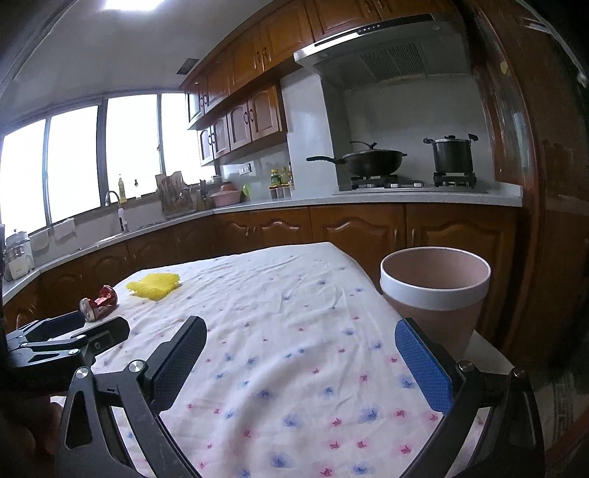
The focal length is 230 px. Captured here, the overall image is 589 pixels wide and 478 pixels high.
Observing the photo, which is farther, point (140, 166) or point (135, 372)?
point (140, 166)

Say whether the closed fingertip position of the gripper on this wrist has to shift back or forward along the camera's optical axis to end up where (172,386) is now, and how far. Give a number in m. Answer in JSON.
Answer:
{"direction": "back", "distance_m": 0.062}

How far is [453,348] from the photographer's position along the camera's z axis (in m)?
0.282

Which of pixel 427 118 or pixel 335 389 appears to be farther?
pixel 427 118

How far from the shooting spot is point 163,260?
1342 millimetres

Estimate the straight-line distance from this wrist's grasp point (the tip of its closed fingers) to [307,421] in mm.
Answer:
96

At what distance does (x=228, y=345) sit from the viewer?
9.96 inches

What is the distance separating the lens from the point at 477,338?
0.409 meters

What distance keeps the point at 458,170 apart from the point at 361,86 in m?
0.873

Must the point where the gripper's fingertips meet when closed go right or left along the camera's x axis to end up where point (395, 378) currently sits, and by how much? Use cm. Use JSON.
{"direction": "right", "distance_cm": 8.4}

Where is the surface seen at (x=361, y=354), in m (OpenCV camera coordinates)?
(0.063, 0.103, 0.209)

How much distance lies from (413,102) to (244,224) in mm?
1320

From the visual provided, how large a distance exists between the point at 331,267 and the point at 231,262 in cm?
29.1

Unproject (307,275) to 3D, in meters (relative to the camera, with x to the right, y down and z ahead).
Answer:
(0.017, 0.043, 0.436)

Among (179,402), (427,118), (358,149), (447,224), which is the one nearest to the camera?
(179,402)

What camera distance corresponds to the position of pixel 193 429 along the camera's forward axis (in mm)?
132

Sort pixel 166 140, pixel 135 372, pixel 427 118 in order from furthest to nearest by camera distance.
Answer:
pixel 166 140, pixel 427 118, pixel 135 372

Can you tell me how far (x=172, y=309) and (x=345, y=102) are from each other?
1.548 meters

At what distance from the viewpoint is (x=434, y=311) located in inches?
10.33

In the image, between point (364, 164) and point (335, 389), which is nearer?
point (335, 389)

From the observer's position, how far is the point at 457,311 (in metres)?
0.250

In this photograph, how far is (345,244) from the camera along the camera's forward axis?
0.998m

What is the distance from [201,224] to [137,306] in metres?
1.300

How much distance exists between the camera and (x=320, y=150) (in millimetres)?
1263

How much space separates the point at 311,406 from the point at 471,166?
1.101m

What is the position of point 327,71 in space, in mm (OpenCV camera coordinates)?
(168, -1059, 1005)

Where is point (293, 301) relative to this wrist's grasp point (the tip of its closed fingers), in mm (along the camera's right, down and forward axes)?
(-9, 38, 215)
